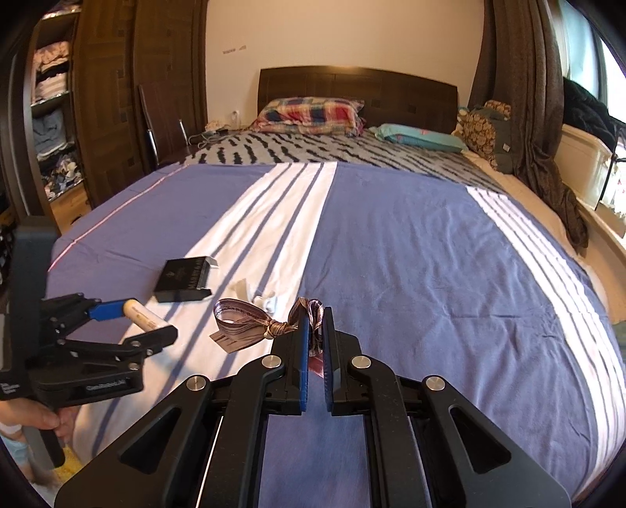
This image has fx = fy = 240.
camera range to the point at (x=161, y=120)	49 in.
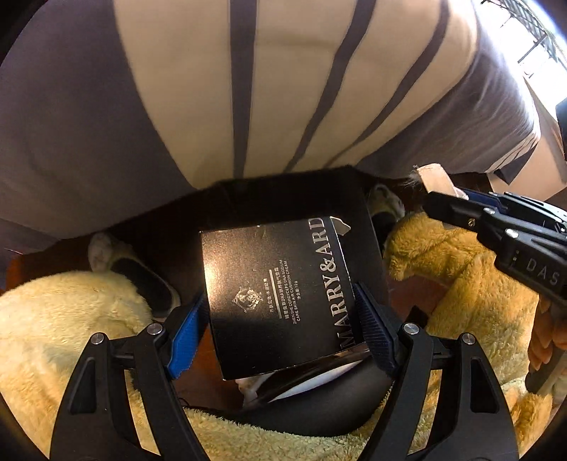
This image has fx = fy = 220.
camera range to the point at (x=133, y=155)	4 in.
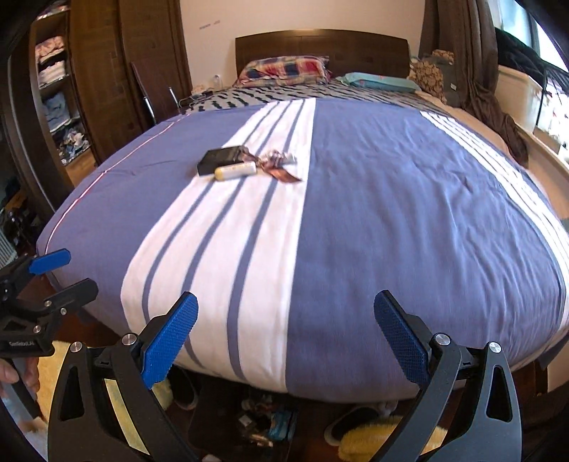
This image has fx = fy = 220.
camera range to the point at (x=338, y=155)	14 in.
